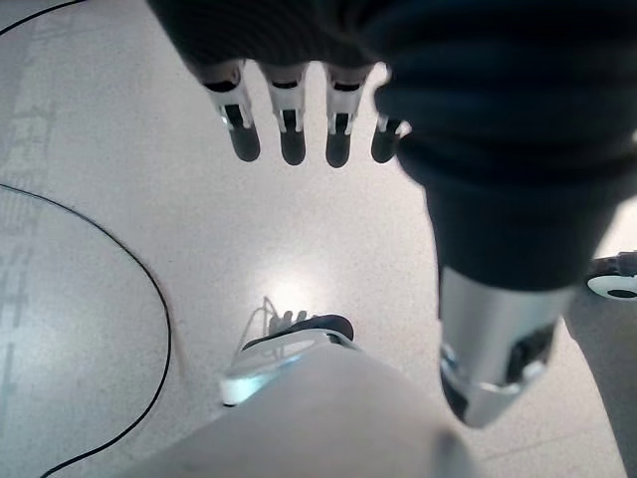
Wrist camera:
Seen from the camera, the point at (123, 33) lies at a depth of 58.9 cm.
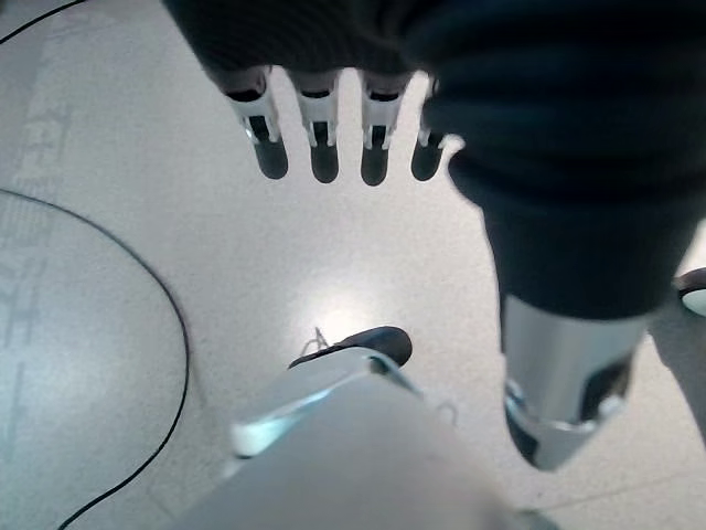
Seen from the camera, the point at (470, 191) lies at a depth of 6.3 cm.
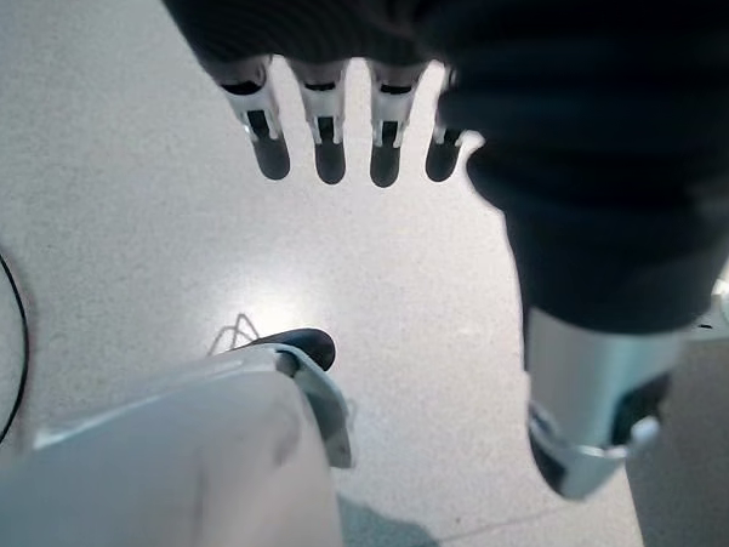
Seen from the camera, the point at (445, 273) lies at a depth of 45.5 cm.
